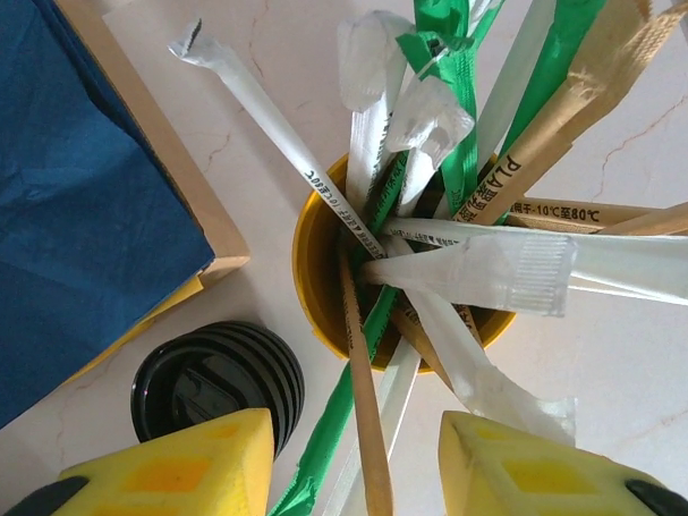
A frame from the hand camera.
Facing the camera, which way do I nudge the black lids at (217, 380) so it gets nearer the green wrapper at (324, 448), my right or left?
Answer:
left
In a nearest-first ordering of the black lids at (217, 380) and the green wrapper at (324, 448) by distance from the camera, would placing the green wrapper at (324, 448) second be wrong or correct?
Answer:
wrong
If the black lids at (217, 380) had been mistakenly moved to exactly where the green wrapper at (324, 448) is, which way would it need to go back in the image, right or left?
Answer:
left
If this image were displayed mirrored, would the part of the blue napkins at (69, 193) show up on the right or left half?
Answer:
right
